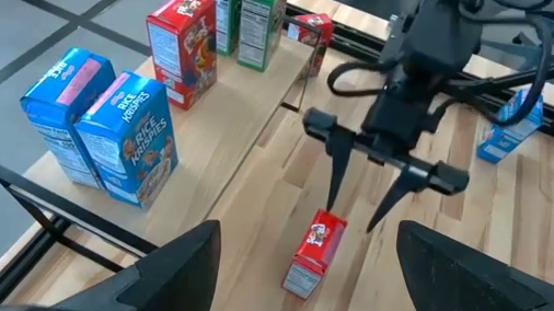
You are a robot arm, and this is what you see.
Operator: In this image, is the red box at <183, 21> less than 600 millimeters from the tips of the fingers?
Robot: yes
Operator: In this image, is the green cereal box at <258, 8> less than 290 millimeters from the tips of the fingers?
Robot: no
